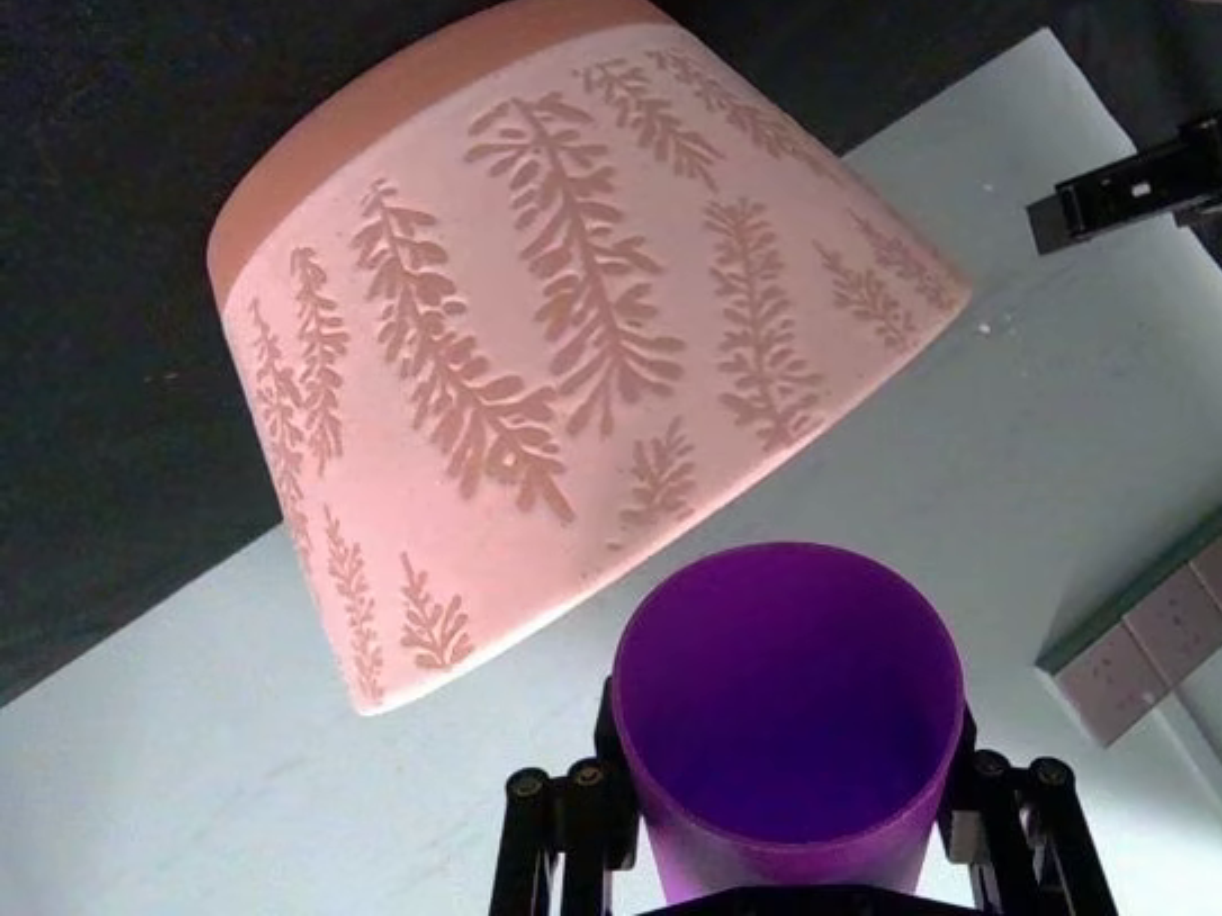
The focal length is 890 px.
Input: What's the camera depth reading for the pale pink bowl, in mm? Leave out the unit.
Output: 111
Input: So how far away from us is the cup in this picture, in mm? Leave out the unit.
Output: 166
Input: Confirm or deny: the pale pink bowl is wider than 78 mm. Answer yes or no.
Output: yes
